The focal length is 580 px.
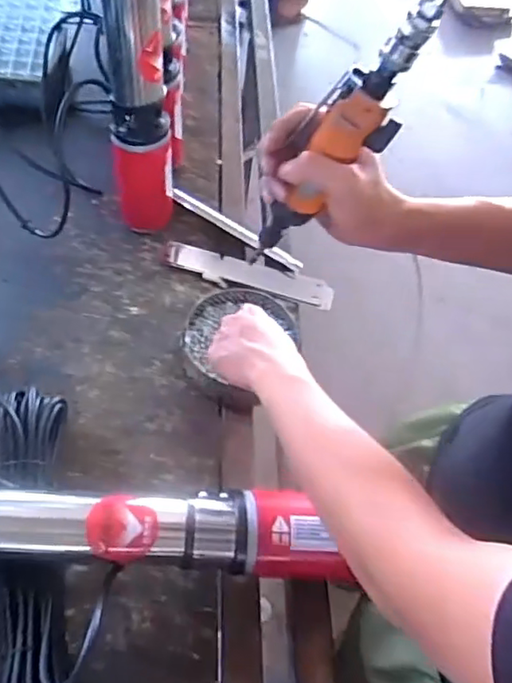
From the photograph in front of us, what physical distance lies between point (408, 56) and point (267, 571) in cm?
45.4

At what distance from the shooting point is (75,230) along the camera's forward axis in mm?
833

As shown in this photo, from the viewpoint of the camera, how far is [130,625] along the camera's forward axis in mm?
587

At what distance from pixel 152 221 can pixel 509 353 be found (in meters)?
1.051

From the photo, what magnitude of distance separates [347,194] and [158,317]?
1.339 feet

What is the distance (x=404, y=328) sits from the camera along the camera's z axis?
1.513 metres

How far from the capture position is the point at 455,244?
47.9 cm

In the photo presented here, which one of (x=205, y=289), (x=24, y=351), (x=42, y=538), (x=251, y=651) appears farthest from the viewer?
(x=205, y=289)

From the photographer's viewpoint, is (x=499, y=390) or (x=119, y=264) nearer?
(x=119, y=264)

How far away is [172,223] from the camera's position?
2.797 feet

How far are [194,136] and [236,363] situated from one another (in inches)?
19.92

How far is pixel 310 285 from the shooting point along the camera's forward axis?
81.2 centimetres

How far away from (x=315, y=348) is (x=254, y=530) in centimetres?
96.1

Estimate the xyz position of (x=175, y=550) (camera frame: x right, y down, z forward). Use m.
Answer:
(-0.076, 0.189, 0.560)

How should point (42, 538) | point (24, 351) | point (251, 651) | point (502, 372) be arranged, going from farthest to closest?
point (502, 372) → point (24, 351) → point (251, 651) → point (42, 538)

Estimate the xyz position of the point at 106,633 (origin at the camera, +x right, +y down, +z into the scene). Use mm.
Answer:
(-144, 274, 583)

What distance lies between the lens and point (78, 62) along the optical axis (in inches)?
41.10

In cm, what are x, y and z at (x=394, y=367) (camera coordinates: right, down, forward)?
(34.4, 6.0, 152.9)

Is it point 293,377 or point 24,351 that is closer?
point 293,377

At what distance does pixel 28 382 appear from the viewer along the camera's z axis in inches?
27.58

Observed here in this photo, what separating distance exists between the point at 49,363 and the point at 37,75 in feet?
1.976

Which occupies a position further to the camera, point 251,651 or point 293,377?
point 251,651

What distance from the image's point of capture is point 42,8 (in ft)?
3.316
